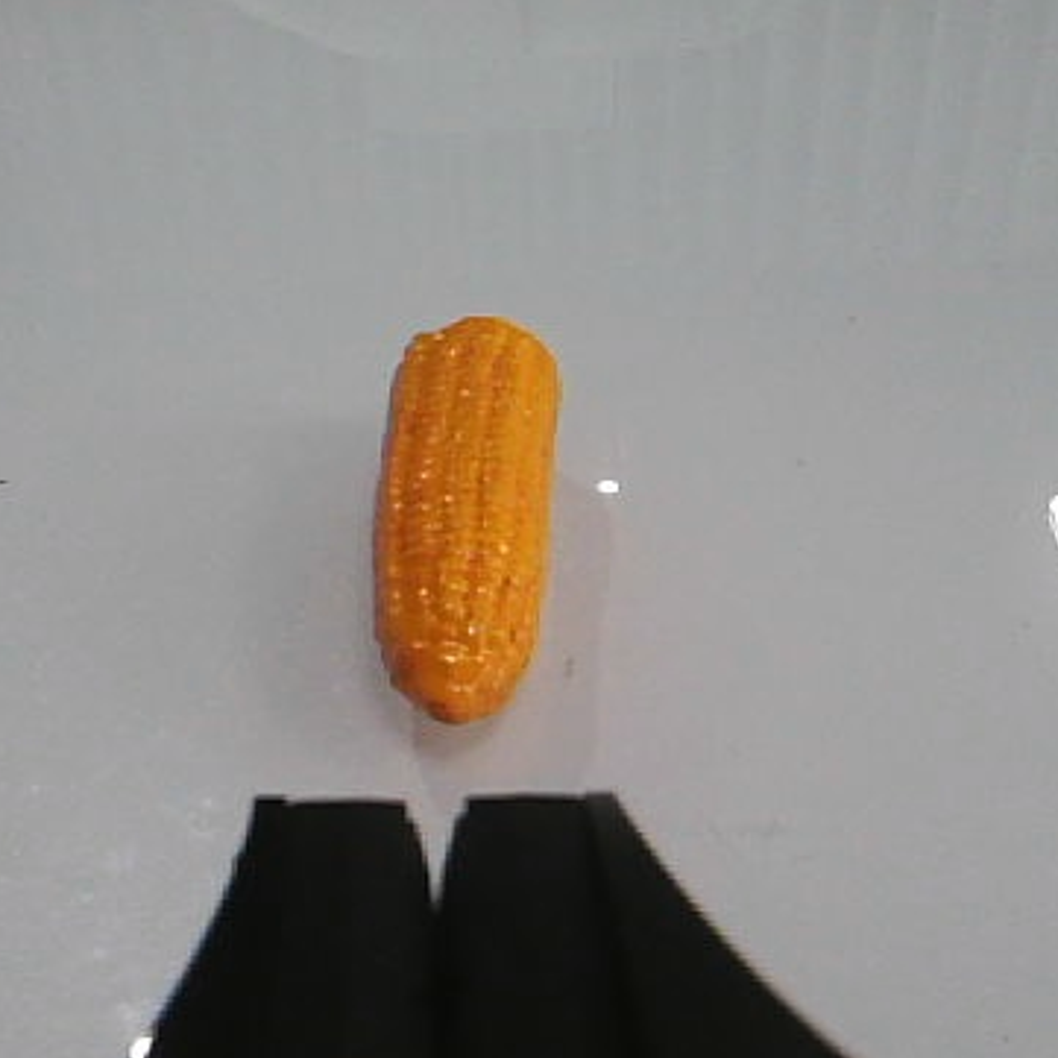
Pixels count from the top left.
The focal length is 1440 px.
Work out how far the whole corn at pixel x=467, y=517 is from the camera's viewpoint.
about 33.1 cm
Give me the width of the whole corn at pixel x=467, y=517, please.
about 4.2 cm
